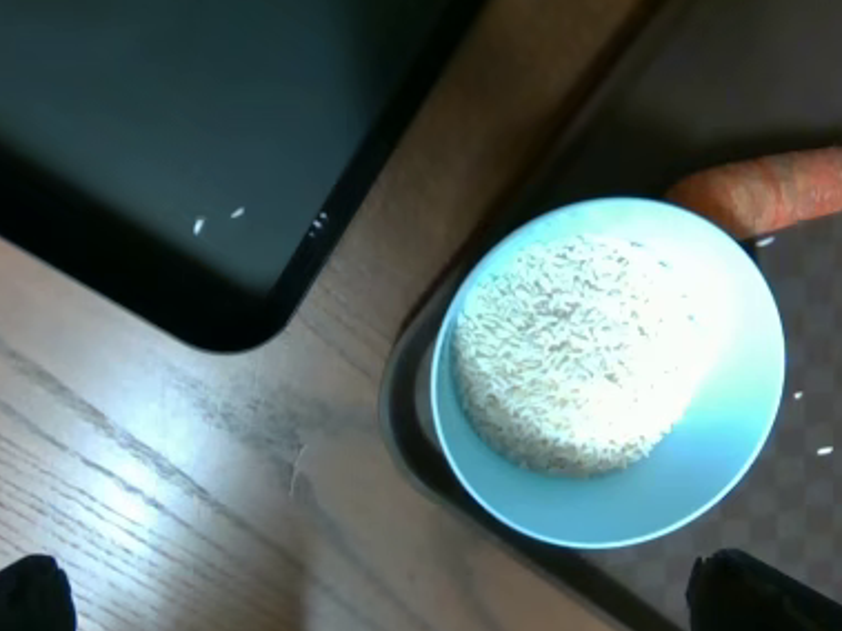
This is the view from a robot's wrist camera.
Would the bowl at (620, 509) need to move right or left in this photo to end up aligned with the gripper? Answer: Left
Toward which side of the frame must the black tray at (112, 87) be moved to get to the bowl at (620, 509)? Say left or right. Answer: Right
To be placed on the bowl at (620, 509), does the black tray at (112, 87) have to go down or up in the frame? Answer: Down
